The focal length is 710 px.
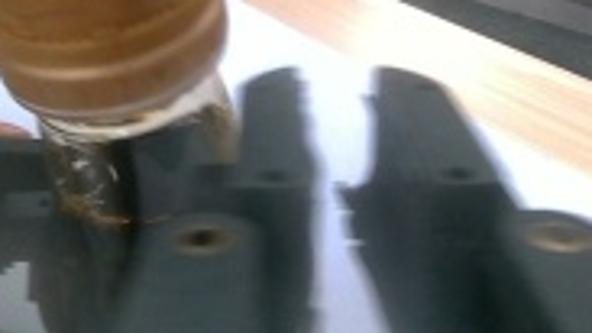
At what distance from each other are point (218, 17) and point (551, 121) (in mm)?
370

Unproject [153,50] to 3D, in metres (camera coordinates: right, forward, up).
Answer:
(-0.022, 0.107, 0.018)

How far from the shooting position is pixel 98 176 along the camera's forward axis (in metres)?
0.113

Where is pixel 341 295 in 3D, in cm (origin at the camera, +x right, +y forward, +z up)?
(2.1, 34.1, -6.0)

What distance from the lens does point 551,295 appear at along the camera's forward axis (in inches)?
2.47

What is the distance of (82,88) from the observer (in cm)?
10.8

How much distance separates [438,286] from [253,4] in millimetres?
496

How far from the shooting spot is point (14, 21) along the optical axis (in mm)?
103

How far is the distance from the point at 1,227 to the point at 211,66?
0.123 metres

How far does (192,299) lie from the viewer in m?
0.063

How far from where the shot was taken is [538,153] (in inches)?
15.72

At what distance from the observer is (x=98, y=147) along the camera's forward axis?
11.9 cm

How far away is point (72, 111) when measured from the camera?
0.111 meters

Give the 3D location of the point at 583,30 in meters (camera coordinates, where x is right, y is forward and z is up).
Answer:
(0.655, 1.596, 0.311)

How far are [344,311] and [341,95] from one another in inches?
6.12

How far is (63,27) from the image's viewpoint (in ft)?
0.335
